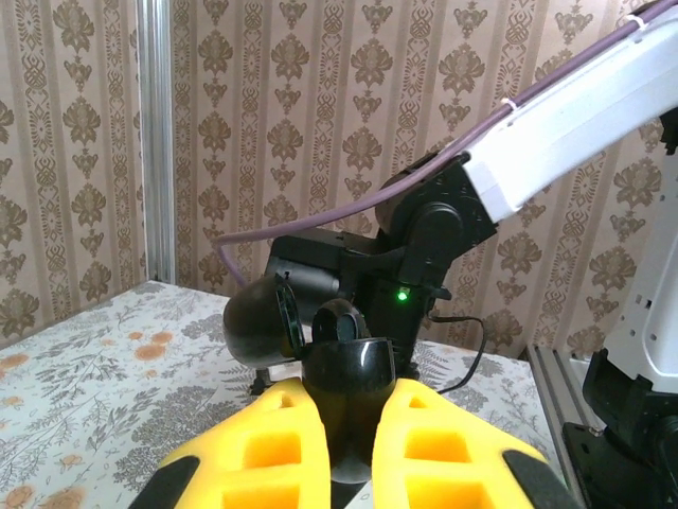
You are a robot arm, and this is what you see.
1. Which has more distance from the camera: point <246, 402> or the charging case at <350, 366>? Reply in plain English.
For the charging case at <350, 366> versus point <246, 402>, the deeper object is point <246, 402>.
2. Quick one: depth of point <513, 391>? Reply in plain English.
The distance between the lens and point <513, 391> is 56.9 cm.
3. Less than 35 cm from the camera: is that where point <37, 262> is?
Nope.
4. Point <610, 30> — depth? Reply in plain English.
Relative to the camera, point <610, 30> sits at a depth of 56.8 cm.
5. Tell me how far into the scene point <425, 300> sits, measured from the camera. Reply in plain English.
Relative to the camera, point <425, 300> sits at a depth of 30.1 cm.
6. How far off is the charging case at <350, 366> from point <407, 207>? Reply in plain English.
The direct distance between point <407, 207> and the charging case at <350, 366> works out to 20.1 cm.
